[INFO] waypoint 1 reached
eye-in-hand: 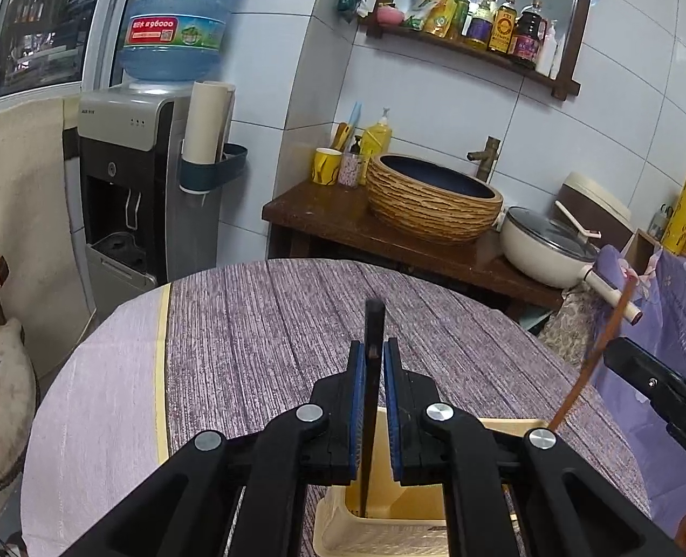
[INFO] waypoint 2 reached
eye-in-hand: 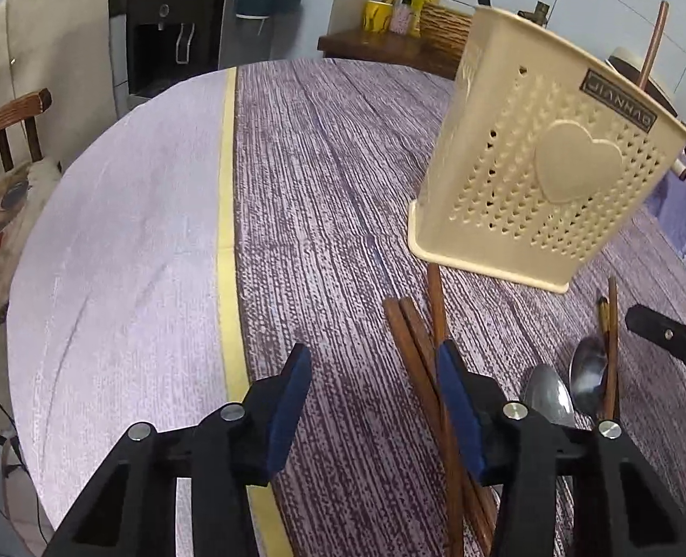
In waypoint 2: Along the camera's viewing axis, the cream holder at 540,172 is 0.142 m out.
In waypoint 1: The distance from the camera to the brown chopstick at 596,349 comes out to 0.144 m.
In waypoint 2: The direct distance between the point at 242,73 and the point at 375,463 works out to 0.464 m.
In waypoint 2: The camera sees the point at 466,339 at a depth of 0.173 m.
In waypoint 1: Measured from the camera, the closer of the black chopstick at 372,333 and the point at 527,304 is the black chopstick at 372,333.
